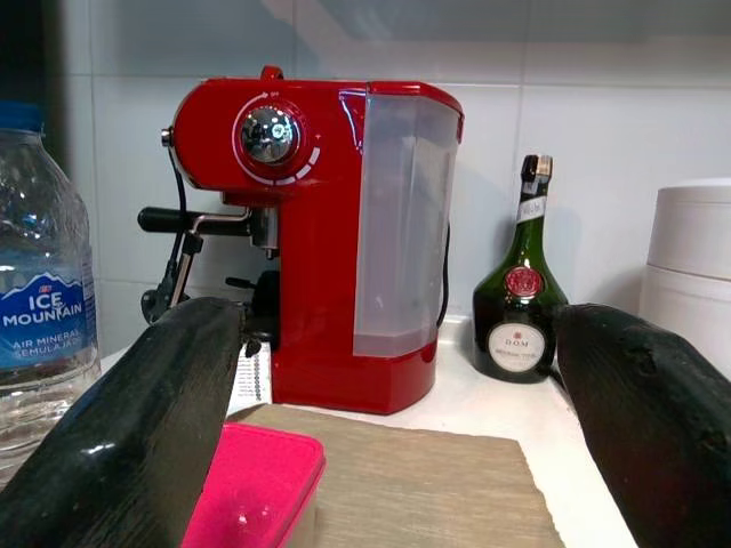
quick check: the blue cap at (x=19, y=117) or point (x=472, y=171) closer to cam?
the blue cap at (x=19, y=117)

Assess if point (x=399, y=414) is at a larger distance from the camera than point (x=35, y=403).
yes

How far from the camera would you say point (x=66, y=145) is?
61.5 centimetres

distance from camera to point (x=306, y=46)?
56.4 centimetres

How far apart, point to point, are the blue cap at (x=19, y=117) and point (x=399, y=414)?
32.9 centimetres

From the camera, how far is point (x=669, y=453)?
6.4 centimetres

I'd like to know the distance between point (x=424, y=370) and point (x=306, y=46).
41.3 centimetres

